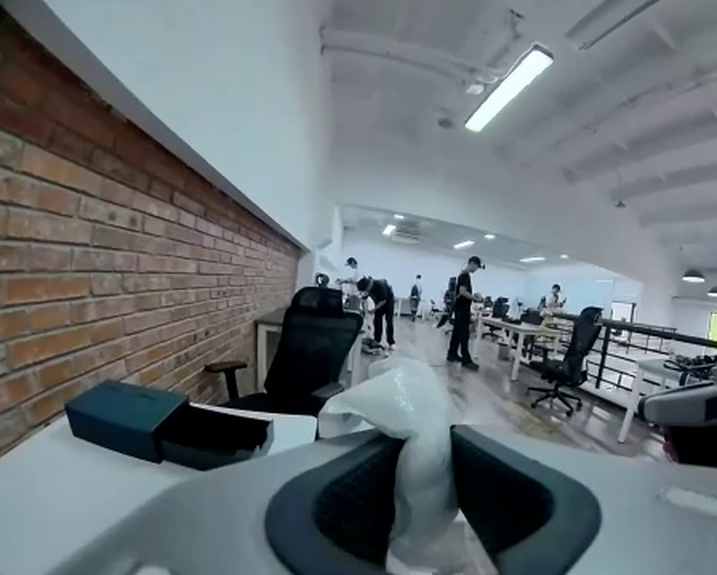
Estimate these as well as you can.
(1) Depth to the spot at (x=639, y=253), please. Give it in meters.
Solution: The camera sees the spot at (x=639, y=253) at a depth of 2.87 meters.
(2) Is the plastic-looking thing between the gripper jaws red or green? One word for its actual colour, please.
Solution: White
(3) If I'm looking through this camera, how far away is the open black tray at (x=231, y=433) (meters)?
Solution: The distance from the camera to the open black tray at (x=231, y=433) is 0.43 meters.
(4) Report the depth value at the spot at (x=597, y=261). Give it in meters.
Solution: Along the camera's viewing axis, the spot at (x=597, y=261) is 3.04 meters out.
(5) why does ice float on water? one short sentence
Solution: Ice is less dense than liquid water.
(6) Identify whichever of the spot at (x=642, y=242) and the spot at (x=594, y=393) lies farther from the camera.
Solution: Of the spot at (x=642, y=242) and the spot at (x=594, y=393), the camera is farther from the spot at (x=642, y=242).
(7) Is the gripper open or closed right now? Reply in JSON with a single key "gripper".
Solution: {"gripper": "open"}
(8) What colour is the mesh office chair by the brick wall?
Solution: Black
